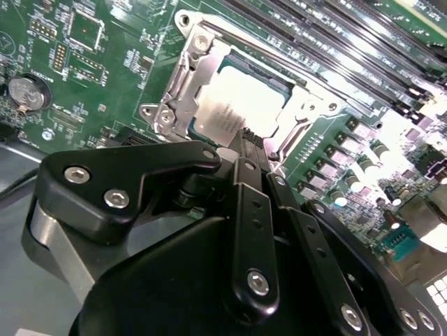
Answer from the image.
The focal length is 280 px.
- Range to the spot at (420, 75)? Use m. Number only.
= 0.145
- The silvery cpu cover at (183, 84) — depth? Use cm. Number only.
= 15.1
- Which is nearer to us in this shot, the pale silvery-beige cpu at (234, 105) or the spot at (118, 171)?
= spot at (118, 171)
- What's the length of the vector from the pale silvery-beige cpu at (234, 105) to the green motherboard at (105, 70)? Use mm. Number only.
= 76
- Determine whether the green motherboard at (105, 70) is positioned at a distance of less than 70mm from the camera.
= No.
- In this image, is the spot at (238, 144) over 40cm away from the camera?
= No.
